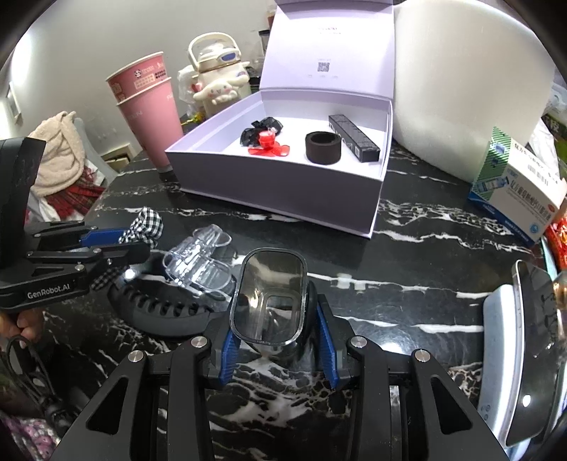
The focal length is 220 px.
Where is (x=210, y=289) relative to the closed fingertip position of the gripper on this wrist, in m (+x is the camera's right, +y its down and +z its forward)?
(-0.054, 0.001, 0.032)

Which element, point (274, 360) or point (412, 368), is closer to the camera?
point (412, 368)

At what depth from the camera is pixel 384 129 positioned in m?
0.28

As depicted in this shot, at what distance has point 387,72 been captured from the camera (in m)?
0.22

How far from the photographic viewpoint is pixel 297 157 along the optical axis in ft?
0.82

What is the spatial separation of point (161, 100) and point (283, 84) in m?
0.20

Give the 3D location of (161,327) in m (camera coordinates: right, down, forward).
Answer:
(-0.083, 0.060, 0.130)

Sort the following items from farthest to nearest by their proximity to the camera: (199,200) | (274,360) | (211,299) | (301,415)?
(199,200), (211,299), (274,360), (301,415)

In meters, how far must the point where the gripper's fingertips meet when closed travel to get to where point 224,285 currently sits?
0.06

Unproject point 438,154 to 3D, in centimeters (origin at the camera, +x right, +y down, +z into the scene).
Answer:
(20.3, -11.2, 20.7)

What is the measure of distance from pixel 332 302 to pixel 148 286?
0.517 ft

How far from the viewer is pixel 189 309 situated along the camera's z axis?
137mm

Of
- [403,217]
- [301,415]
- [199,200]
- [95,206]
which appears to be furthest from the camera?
[95,206]

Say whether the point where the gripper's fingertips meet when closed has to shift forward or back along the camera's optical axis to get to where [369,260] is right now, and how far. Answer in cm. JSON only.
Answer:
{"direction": "forward", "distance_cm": 3.0}

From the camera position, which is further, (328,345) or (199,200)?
(199,200)

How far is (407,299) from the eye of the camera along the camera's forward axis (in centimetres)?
13.5

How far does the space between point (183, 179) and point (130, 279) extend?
127mm

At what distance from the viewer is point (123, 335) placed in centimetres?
14.1

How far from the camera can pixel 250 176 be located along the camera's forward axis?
0.18 m

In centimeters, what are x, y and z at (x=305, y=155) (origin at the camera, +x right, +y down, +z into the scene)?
(3.2, -10.6, 25.2)

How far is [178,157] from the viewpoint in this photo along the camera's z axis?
202mm

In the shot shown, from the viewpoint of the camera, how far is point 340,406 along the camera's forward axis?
0.328 feet

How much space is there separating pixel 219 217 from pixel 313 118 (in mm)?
242

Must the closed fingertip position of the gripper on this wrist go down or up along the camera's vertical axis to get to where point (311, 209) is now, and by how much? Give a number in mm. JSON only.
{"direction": "up", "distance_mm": 63}

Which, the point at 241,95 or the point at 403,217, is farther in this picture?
the point at 241,95

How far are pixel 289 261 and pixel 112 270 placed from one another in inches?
5.88

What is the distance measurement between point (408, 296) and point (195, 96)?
41.1 cm
